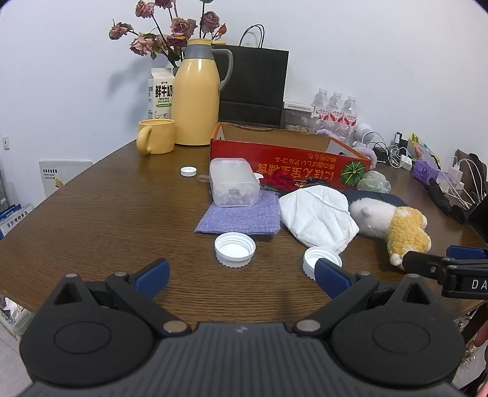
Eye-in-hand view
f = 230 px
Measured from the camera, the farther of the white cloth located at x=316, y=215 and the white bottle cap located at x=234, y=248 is the white cloth.
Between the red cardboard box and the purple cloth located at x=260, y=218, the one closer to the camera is the purple cloth.
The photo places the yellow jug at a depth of fifty-four centimetres.
